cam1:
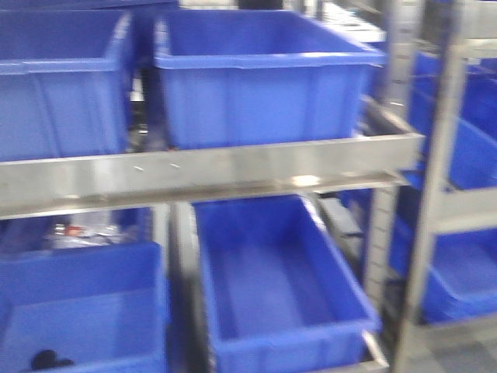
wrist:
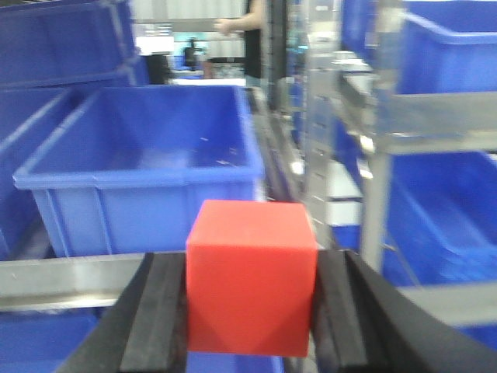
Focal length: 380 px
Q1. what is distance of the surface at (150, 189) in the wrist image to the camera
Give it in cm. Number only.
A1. 57.8

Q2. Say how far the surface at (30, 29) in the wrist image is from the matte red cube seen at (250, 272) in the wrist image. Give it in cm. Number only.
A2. 100.0

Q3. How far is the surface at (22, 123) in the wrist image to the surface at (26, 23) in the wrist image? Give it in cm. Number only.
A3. 24.0

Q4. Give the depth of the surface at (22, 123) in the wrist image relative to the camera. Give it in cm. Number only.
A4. 96.4

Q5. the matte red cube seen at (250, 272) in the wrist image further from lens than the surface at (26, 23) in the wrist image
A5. no

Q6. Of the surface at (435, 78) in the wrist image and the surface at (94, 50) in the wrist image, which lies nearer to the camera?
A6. surface at (435, 78) in the wrist image

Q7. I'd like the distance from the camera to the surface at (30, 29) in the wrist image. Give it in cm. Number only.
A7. 88.9

